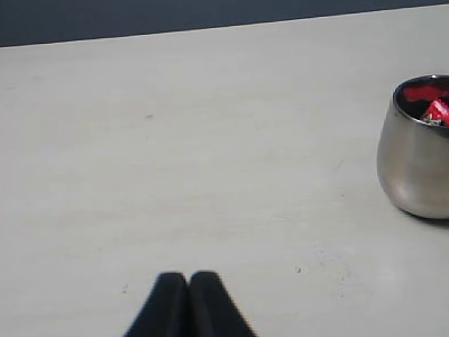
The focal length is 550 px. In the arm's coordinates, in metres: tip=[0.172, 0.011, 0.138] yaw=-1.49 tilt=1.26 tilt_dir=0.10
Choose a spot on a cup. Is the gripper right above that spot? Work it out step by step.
Cup: pixel (441, 164)
Spot straight below the gripper: below the picture
Offset right in the picture ≈ 0.157 m
Offset up in the picture ≈ 0.204 m
Picture right, in the arm's axes = (cos(yaw), sin(yaw)) = (cos(-1.49), sin(-1.49)) = (0.081, -0.997)
Picture up, in the arm's axes = (-sin(yaw), cos(yaw)) = (0.997, 0.081)
Move = offset right × picture right + offset up × picture up = 0.157 × (0.081, -0.997) + 0.204 × (0.997, 0.081) = (0.216, -0.140) m
Goal = tip + move = (0.172, 0.011) + (0.216, -0.140) = (0.388, -0.129) m
Length of the move = √(0.216² + (-0.140)²) = 0.257 m
Lined up (within 0.02 m)? 0.257 ≥ 0.02, so no
